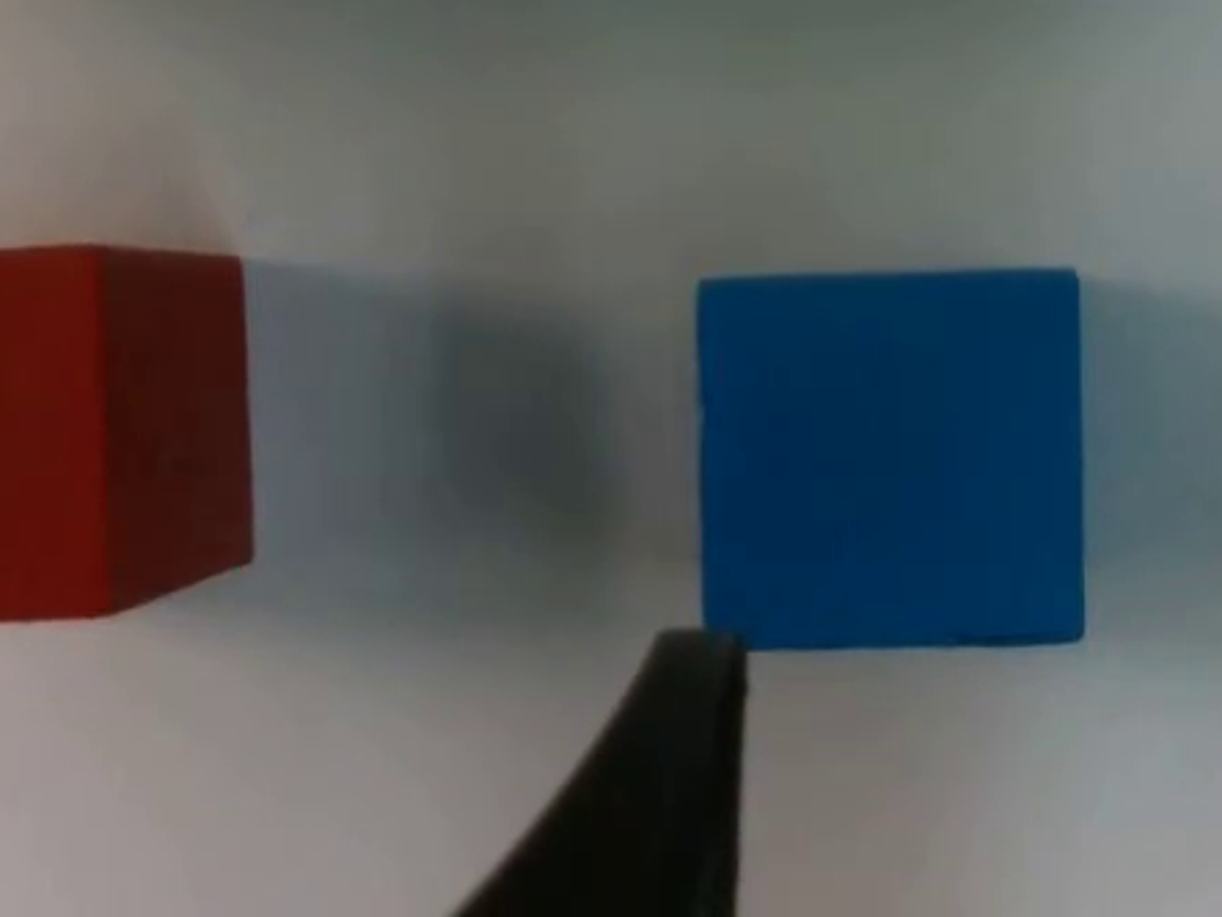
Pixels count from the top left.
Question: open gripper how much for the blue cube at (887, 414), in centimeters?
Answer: I'd estimate 5 cm.

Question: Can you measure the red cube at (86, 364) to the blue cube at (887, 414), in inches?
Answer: Just about 4 in.

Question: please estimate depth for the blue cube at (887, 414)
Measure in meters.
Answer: It's roughly 0.22 m from the lens.

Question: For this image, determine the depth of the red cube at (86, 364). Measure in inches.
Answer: Roughly 9 in from the viewpoint.

